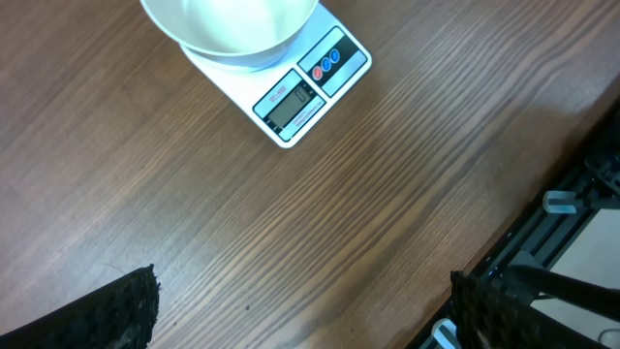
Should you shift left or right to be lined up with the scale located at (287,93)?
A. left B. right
A
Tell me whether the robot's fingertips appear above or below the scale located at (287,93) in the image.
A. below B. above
A
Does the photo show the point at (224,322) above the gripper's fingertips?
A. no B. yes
A
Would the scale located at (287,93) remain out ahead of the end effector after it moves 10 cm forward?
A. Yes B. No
A
